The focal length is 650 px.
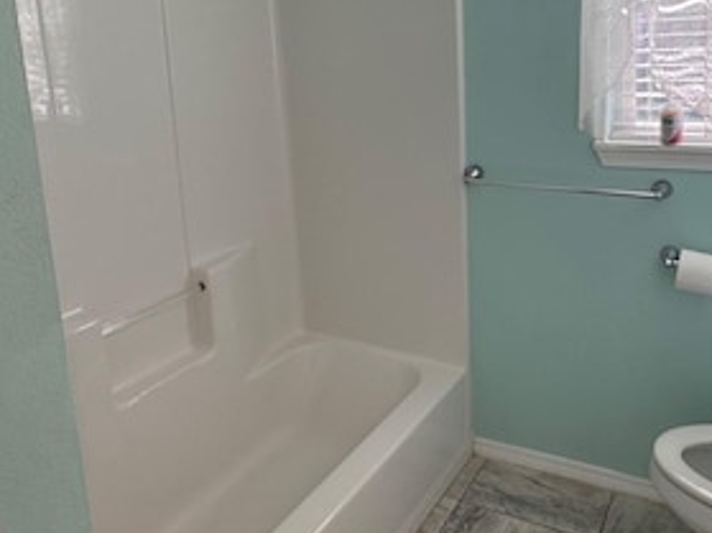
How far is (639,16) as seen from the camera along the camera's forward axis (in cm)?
170

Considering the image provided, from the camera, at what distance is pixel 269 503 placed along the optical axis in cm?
236

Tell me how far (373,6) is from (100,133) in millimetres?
955

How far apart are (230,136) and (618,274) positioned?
1390mm

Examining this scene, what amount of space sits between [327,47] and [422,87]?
0.40 m

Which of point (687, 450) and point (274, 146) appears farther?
point (274, 146)

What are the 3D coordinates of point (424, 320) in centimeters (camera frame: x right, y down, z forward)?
(27, 17, 245)

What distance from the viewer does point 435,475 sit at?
2.29 meters

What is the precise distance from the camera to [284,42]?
2.38m

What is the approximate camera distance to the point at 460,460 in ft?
8.09

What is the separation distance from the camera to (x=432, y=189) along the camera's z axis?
2.26 meters

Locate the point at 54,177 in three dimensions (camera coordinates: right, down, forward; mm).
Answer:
(-792, -260, 1829)

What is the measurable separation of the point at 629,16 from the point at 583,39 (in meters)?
0.14

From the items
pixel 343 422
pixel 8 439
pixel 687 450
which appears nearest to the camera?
pixel 8 439

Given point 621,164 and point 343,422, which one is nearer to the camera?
point 621,164

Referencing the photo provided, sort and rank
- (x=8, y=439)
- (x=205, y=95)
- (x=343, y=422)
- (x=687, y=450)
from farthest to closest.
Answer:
(x=343, y=422), (x=205, y=95), (x=687, y=450), (x=8, y=439)

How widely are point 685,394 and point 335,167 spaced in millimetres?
1409

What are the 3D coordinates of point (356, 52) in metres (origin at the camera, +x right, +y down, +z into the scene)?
(0.01, -0.77, 2.23)

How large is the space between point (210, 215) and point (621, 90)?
141 centimetres

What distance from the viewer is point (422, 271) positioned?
7.83 feet

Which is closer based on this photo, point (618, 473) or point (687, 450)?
point (687, 450)

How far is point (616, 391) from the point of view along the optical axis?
2163 millimetres

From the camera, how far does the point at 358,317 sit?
8.58 feet
